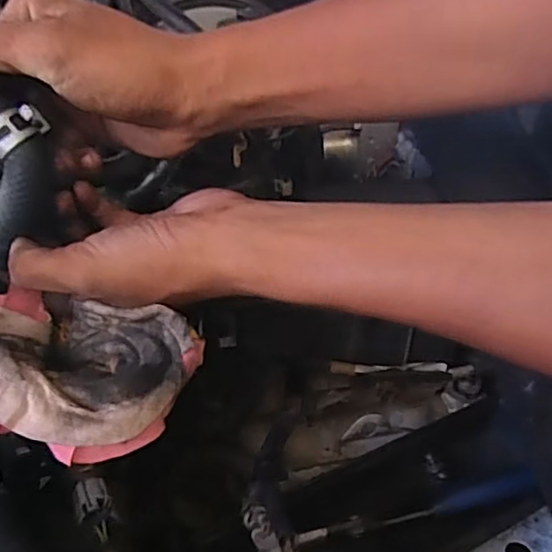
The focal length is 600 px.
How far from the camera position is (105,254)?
0.304 m

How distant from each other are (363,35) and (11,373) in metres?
0.237

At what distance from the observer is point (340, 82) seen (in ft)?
1.087

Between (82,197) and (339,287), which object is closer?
(339,287)

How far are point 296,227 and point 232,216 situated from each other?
3.6 centimetres

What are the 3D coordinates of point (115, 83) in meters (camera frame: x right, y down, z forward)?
(-0.079, -0.092, 0.316)

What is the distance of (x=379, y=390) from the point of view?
48.4 cm

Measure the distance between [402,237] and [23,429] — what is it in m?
0.192

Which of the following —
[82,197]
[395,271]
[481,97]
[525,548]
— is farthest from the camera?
[525,548]

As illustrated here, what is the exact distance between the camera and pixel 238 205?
1.070 feet

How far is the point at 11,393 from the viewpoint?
266mm

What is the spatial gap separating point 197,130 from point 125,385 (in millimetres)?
155

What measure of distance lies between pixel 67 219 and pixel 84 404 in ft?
0.445

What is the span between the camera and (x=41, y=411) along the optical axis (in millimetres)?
265

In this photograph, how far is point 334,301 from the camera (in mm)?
298

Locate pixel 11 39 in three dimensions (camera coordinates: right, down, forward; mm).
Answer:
(-123, -107, 304)

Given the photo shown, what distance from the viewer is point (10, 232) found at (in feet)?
1.125

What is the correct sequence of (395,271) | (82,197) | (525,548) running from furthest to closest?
(525,548) → (82,197) → (395,271)

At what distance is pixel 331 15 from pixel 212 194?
0.352 feet

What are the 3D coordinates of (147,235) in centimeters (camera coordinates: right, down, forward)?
(-6.4, -1.8, 30.6)

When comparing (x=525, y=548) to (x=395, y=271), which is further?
(x=525, y=548)

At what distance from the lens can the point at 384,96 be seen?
33.1 centimetres
